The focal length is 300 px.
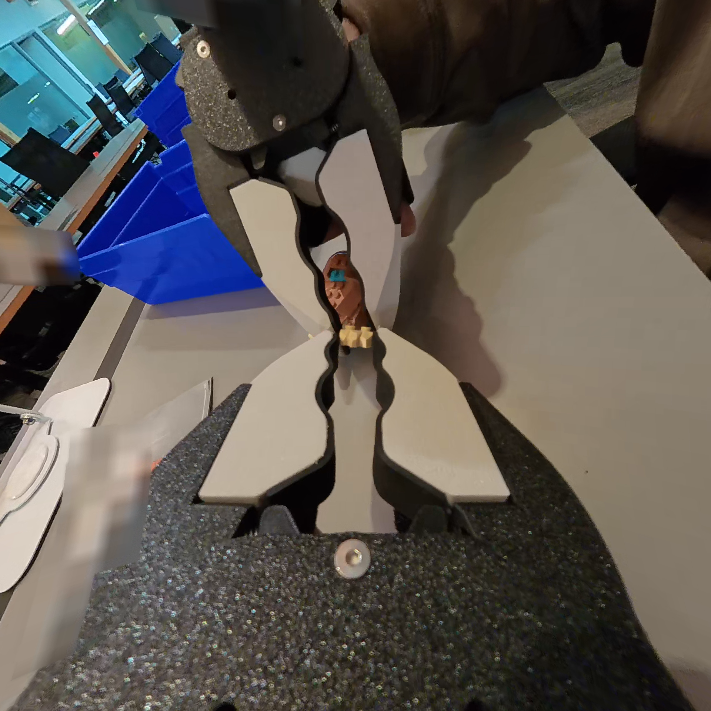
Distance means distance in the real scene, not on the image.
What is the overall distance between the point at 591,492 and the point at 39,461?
21.12 inches

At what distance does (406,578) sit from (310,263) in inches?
5.04

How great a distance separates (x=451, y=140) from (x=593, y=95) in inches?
65.19

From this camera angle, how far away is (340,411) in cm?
22.3

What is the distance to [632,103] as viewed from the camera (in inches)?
46.45

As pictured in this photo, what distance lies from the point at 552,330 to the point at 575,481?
0.286 ft

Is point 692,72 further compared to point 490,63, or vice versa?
point 490,63

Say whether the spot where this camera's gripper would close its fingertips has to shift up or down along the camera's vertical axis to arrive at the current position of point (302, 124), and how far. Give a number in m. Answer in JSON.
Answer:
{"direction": "up", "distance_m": 0.088}

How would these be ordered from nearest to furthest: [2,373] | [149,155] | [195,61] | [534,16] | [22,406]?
[195,61] → [534,16] → [2,373] → [22,406] → [149,155]

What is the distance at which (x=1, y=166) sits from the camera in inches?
164.34

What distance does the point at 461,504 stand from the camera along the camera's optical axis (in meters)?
0.062

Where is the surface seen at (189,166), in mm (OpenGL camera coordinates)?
(-249, 283, -446)

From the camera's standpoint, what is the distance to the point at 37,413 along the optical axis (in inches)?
15.45

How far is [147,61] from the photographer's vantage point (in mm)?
3485

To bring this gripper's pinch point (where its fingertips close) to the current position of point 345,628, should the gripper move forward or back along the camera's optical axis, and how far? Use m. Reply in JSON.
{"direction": "back", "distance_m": 0.102}

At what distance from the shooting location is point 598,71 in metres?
1.383

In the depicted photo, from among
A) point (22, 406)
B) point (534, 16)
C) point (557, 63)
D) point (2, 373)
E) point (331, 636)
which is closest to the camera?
point (331, 636)

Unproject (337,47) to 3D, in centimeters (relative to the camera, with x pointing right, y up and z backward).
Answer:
(-0.7, 12.2, -11.8)

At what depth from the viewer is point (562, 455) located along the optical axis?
6.02 inches

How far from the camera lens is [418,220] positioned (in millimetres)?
285

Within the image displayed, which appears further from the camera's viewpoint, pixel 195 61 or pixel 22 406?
pixel 22 406

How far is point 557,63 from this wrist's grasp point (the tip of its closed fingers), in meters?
0.320

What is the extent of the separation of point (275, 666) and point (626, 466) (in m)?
0.172

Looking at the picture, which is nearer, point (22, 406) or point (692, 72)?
point (692, 72)

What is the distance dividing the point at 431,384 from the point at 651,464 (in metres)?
0.126

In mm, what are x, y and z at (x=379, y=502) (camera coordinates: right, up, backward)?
(14, -89, -181)

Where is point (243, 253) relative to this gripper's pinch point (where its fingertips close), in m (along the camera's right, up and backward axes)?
(-0.053, 0.040, 0.001)
